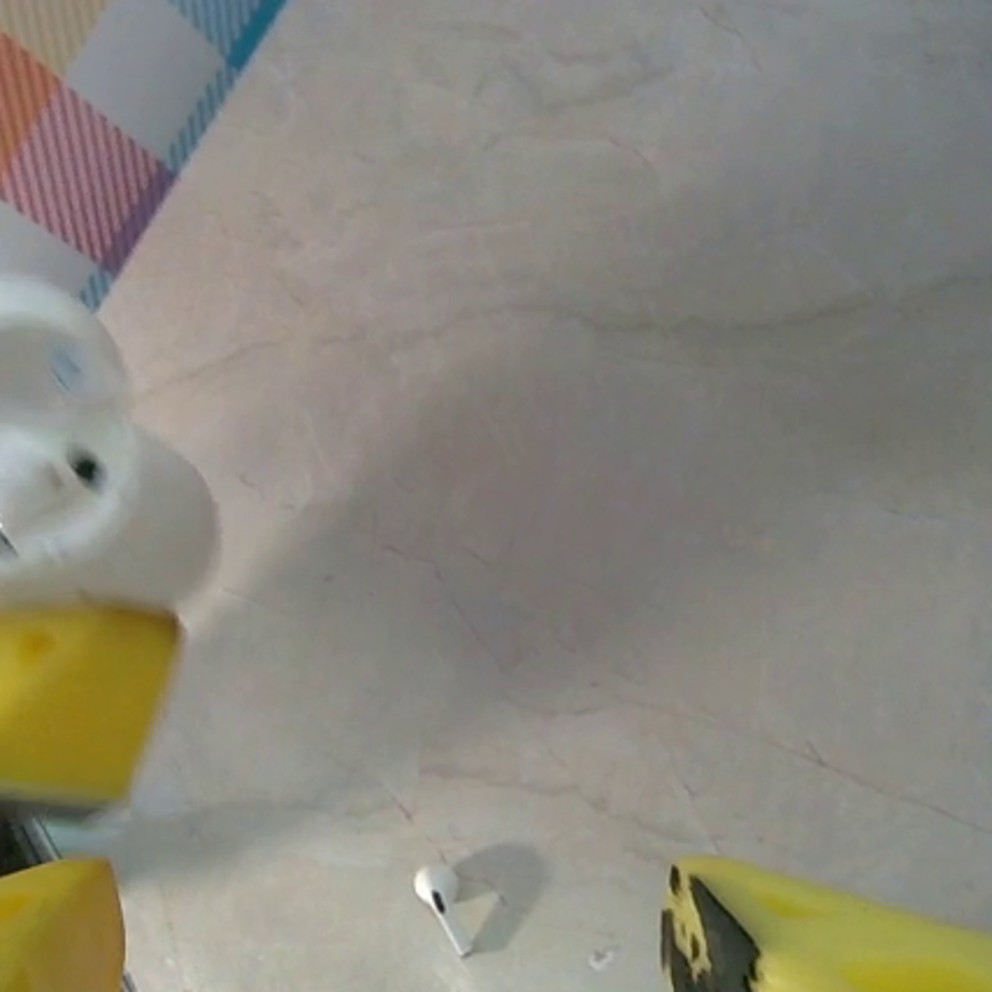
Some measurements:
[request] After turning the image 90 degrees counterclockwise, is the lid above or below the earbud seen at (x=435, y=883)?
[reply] Below
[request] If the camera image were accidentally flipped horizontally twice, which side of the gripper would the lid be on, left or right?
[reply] Left
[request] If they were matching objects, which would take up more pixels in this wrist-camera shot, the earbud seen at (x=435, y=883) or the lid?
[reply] The lid
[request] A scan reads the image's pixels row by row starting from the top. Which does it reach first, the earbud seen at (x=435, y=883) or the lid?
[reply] The lid
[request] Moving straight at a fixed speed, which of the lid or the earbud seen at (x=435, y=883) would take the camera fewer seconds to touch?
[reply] The lid
